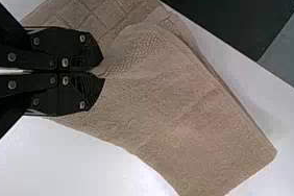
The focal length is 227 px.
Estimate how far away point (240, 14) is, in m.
0.80
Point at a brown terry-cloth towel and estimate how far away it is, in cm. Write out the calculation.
Location: (186, 113)
Edge pixels: (95, 136), (196, 46)
Size in pixels = sqrt((196 - 95)^2 + (136 - 46)^2) = 135 px
Physical size: about 18.4 cm
Depth = focal length * physical size / size in pixels = 227 * 18.4 / 135 = 30.9 cm
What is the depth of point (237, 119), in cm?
34.1
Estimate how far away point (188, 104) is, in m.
0.32
